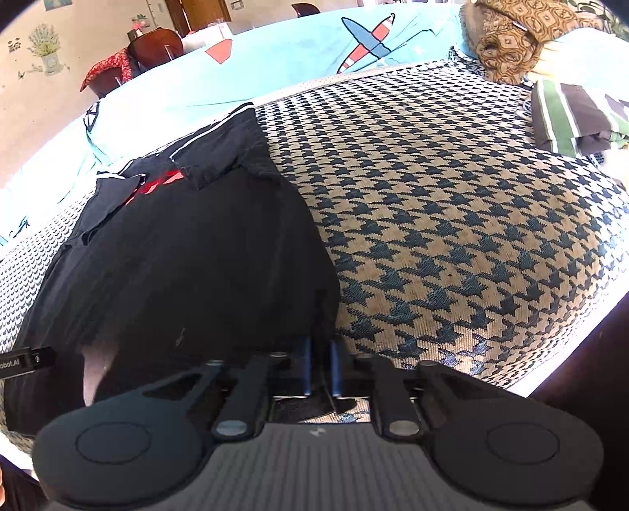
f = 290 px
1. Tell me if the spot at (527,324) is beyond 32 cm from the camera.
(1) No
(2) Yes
(1) No
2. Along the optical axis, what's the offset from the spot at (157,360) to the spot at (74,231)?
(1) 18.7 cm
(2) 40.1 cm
(1) 18.7 cm
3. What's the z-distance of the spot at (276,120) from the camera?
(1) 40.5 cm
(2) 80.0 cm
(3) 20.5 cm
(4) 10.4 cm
(1) 40.5 cm
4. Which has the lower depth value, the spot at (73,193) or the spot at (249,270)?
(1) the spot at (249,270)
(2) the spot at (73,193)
(1) the spot at (249,270)
